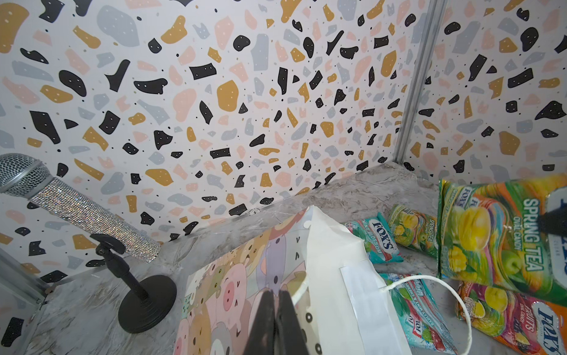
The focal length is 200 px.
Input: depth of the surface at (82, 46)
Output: 36.0 centimeters
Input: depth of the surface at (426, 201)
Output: 62.1 centimeters
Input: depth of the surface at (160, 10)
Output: 38.5 centimeters
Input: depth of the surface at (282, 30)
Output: 48.8 centimeters
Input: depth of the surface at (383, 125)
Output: 75.2 centimeters
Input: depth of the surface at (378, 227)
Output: 51.8 centimeters
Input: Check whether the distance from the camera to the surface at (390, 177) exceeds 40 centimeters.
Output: yes
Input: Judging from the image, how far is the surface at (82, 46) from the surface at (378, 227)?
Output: 70.0 centimeters
